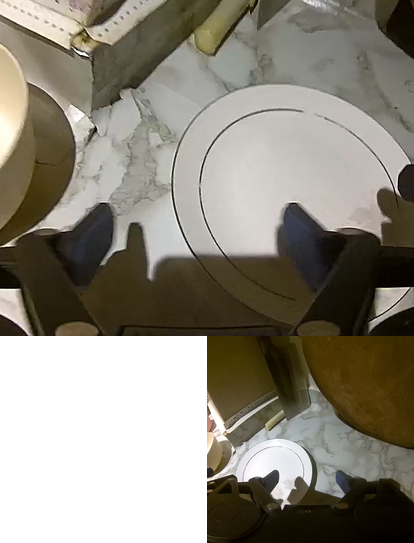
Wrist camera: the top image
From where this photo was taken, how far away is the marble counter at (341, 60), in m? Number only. 0.314
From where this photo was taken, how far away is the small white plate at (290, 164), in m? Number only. 0.246
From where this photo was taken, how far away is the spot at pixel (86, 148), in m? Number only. 0.226
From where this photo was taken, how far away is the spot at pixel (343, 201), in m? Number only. 0.239
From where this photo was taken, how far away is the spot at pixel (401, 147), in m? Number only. 0.275
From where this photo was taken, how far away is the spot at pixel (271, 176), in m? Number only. 0.240
